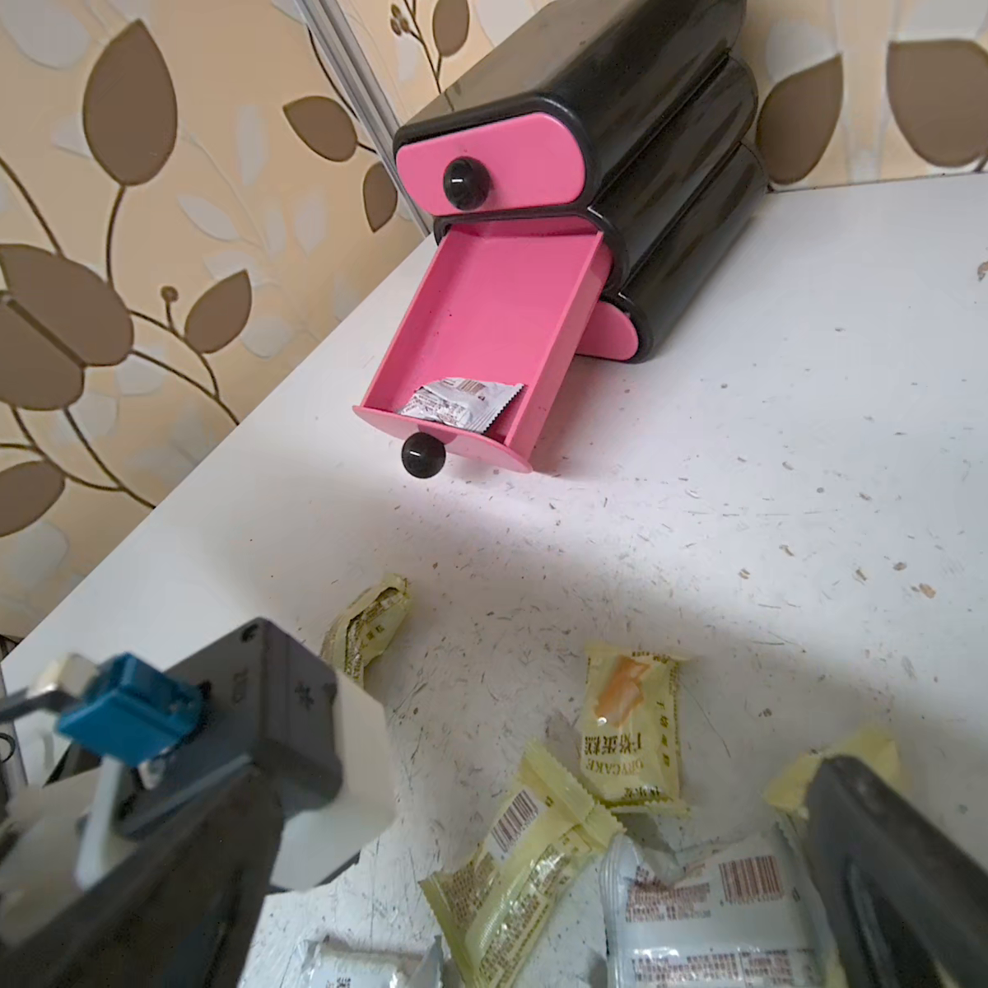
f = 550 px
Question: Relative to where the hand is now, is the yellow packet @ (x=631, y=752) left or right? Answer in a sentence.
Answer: Relative to the end effector, the yellow packet @ (x=631, y=752) falls on the right.

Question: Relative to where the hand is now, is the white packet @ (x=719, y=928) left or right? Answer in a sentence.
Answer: Relative to the end effector, the white packet @ (x=719, y=928) falls on the right.

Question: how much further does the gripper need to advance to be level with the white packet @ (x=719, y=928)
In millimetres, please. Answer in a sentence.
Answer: The along-axis distance from the fingertips to the white packet @ (x=719, y=928) works out to 47mm.

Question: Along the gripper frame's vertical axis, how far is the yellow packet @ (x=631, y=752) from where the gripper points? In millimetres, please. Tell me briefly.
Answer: Move 115mm down.

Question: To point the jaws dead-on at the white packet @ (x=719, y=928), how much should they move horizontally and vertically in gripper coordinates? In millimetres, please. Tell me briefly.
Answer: It's 65mm right and 128mm down in the gripper's frame.

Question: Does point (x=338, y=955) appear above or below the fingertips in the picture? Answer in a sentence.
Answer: In the picture, point (x=338, y=955) is below the fingertips.

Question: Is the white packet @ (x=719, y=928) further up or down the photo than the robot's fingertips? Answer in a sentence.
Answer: The white packet @ (x=719, y=928) is further down in the photo.

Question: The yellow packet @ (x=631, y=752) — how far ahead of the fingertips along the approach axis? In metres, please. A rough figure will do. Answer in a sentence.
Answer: Moving straight along its axis, the tool tip reaches the level of the yellow packet @ (x=631, y=752) after 0.10m.

